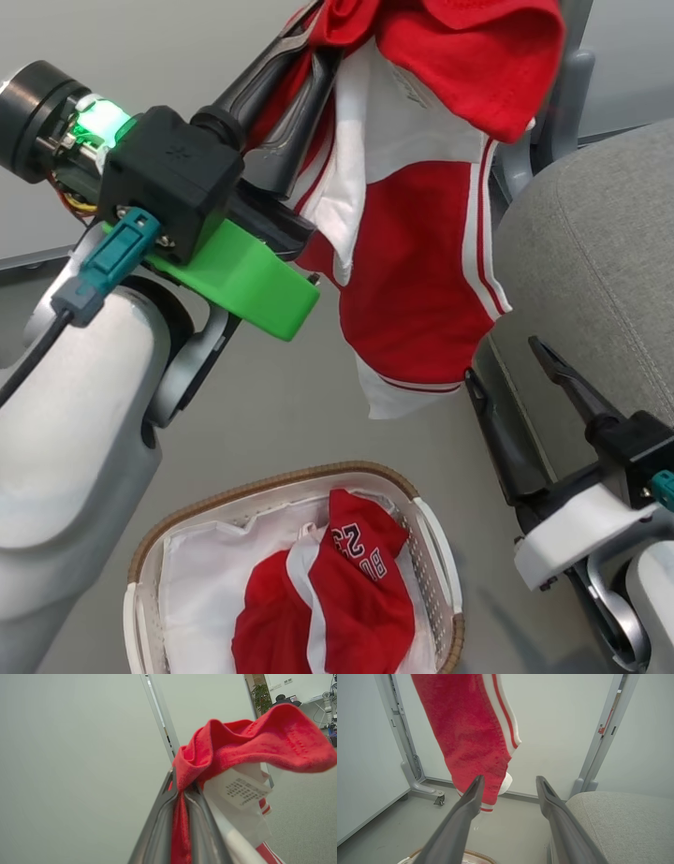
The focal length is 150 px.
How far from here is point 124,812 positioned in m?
0.574

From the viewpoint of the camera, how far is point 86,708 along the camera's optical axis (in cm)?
52.3

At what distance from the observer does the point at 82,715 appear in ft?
1.683

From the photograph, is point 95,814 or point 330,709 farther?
point 330,709

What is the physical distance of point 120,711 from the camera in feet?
1.946

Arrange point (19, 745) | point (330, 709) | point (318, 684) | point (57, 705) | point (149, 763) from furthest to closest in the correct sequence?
point (318, 684) > point (330, 709) > point (149, 763) > point (57, 705) > point (19, 745)

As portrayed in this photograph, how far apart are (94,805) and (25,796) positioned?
0.186 m

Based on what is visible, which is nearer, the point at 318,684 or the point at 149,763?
the point at 149,763

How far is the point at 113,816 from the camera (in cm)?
55.0

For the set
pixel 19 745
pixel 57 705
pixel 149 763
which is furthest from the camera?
pixel 149 763

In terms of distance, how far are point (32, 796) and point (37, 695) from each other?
0.975 ft

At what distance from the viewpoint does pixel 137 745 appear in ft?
2.062

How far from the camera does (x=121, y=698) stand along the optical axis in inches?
23.60

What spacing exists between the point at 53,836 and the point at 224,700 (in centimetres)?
116.2

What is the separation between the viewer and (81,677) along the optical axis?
0.519 m

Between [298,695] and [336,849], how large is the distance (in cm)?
360.1

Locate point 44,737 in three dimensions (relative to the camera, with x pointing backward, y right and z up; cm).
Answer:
(-44.9, -36.6, 9.3)

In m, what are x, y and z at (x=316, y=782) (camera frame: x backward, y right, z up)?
(-0.649, 0.713, -0.062)

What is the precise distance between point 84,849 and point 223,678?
1.278 m

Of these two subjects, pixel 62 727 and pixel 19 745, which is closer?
pixel 19 745

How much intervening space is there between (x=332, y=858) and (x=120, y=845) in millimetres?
652

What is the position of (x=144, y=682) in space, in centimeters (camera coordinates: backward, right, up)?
(-66.2, -10.1, 37.6)

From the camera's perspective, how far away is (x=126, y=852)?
0.560 meters
